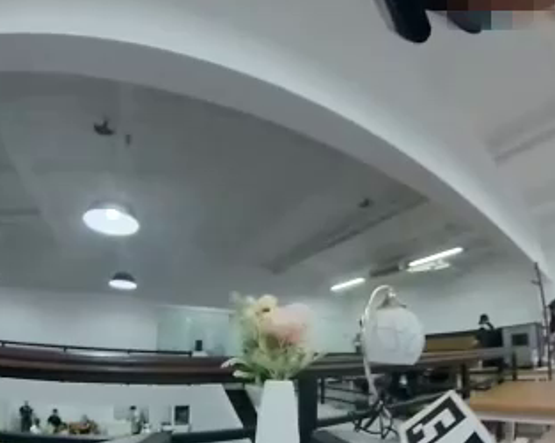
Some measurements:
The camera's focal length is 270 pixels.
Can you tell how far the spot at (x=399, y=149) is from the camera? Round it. 1.63 m.
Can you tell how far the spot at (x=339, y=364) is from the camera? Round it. 0.89 m.
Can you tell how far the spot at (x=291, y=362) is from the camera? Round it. 0.39 m.
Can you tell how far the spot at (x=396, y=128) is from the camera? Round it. 1.72 m.
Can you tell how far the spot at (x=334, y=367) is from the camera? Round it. 0.86 m.
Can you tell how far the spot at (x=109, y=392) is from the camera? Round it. 4.32 m.
